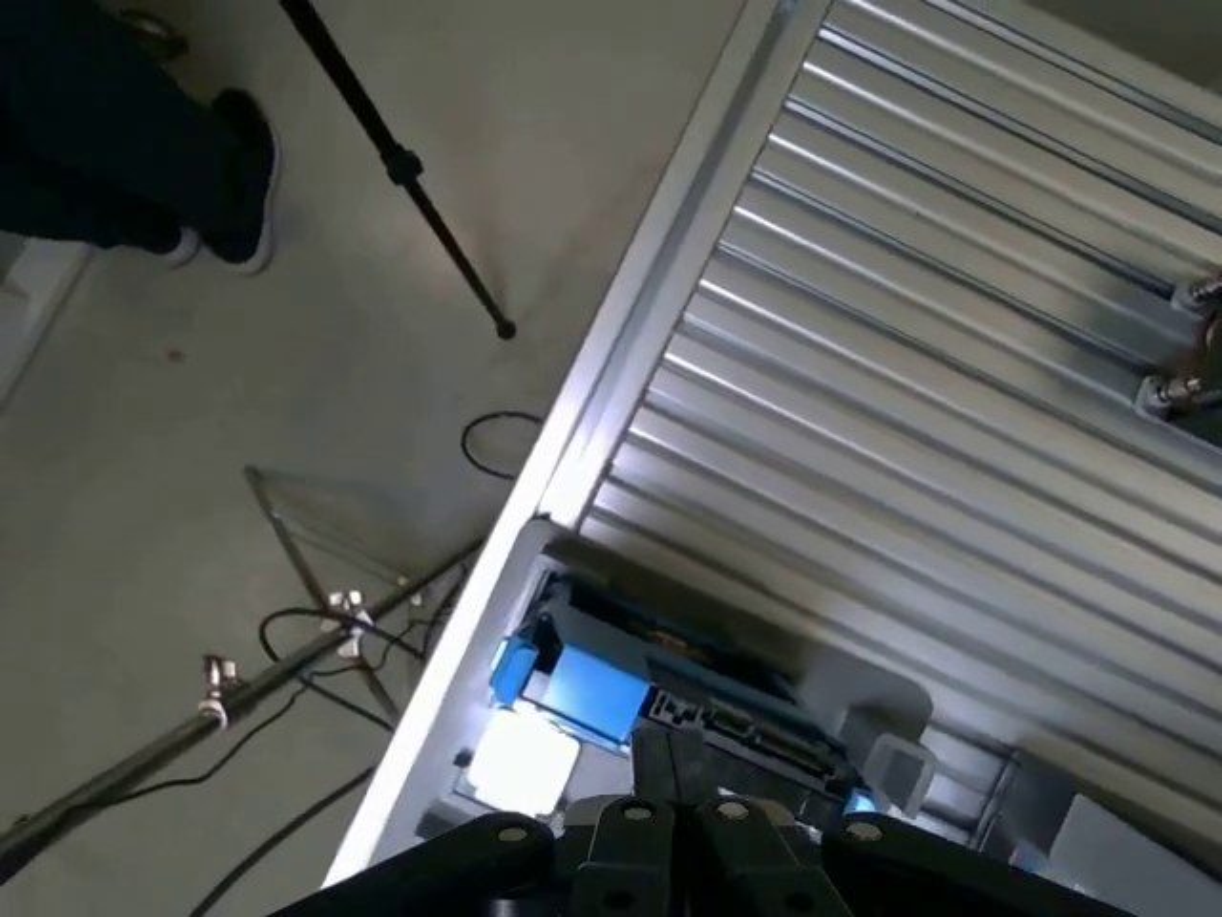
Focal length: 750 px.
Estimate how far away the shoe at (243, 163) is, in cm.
120.4
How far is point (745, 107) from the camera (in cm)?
36.8
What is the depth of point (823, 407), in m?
0.37
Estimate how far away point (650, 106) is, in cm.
120.7
